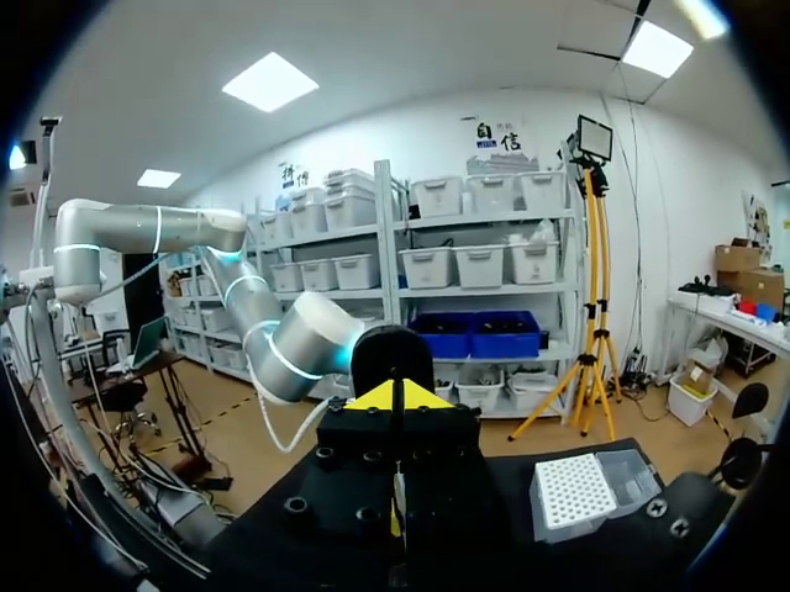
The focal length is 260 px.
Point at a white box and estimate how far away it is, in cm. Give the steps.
Location: (482, 264)
Endpoints: (458, 265), (503, 265)
Span in pixels = 503 - 458 = 45 px
True span ≈ 24.8 cm
Distance = focal length × true span / span in pixels = 260 × 24.8 / 45 = 143.3 cm
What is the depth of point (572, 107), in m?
1.494
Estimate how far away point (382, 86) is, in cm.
172.3
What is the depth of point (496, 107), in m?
1.724
